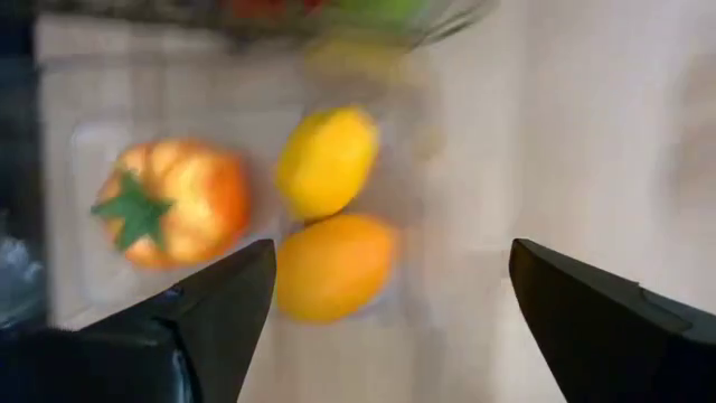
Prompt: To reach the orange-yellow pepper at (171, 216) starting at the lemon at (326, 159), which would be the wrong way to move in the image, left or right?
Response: right

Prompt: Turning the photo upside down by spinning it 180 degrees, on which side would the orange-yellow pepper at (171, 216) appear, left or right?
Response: right

